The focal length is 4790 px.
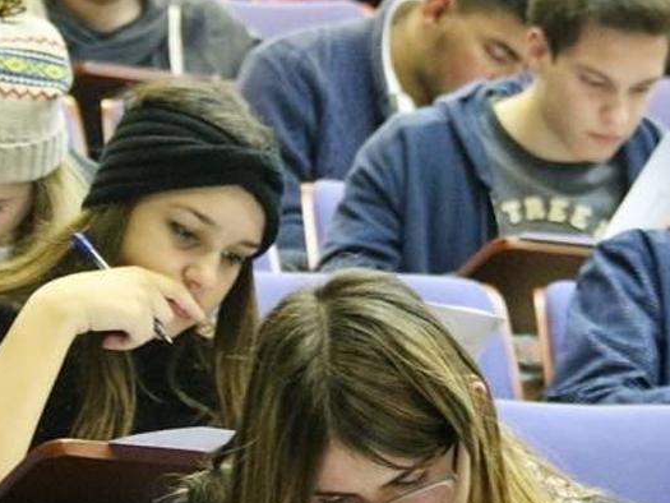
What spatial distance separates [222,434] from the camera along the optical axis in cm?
441

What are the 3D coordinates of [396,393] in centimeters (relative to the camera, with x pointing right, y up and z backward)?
(5, -11, -383)

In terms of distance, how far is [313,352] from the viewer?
3876 mm

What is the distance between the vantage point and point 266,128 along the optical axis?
5.17m

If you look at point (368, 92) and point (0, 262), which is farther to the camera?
point (368, 92)

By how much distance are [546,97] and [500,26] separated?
0.68m

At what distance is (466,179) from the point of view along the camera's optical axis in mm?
6985

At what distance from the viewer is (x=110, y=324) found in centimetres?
477

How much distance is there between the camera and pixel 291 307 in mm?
3957

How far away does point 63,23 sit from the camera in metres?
8.36

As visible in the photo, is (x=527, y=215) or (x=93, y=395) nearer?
(x=93, y=395)

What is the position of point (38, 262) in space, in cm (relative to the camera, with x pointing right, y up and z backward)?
(-31, -1, -507)

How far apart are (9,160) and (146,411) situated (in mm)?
632

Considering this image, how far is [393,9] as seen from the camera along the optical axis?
786 centimetres

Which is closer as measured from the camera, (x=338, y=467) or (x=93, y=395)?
(x=338, y=467)

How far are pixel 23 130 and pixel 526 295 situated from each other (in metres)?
1.20

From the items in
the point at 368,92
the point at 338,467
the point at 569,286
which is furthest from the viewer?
the point at 368,92

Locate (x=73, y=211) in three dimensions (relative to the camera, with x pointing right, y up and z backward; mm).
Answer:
(-303, 47, -5547)

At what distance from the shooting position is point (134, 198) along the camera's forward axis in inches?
198

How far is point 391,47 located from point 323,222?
843 millimetres

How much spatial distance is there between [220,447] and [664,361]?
2009 mm

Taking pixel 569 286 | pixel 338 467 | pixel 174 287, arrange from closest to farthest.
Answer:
pixel 338 467, pixel 174 287, pixel 569 286

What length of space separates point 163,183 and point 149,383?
0.69 ft
